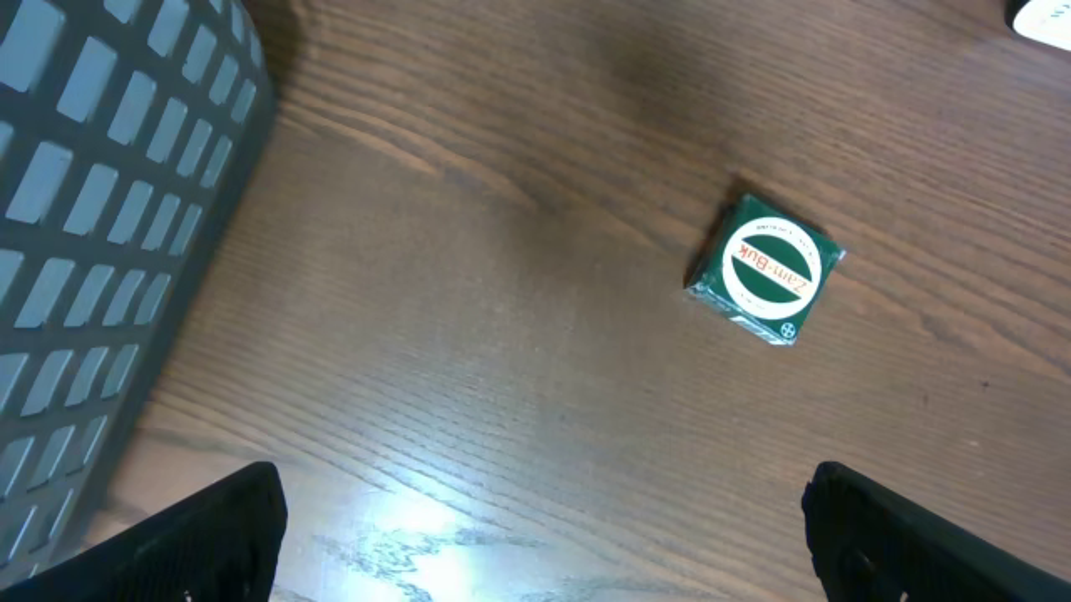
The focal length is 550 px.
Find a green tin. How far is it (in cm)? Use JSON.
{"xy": [760, 276], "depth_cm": 29.6}
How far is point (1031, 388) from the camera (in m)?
0.325
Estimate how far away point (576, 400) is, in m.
0.313
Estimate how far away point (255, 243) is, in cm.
31.0
